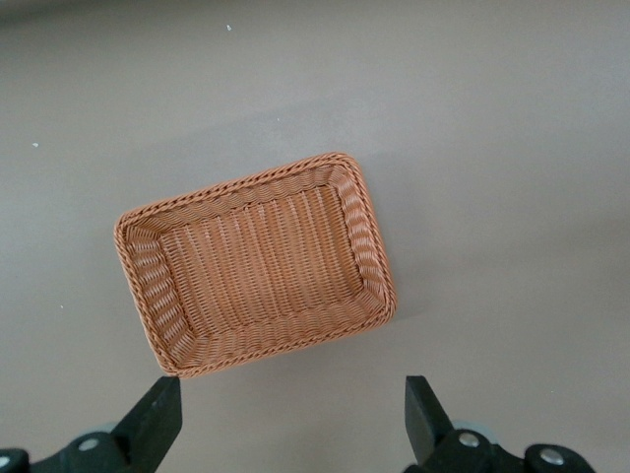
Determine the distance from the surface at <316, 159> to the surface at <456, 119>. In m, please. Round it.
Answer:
0.22 m
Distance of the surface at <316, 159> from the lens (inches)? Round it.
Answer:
20 in
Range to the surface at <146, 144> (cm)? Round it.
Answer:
55 cm
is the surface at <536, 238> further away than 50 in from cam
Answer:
no
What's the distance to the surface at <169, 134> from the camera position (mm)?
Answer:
550 mm
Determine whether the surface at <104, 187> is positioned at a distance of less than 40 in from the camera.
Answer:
yes
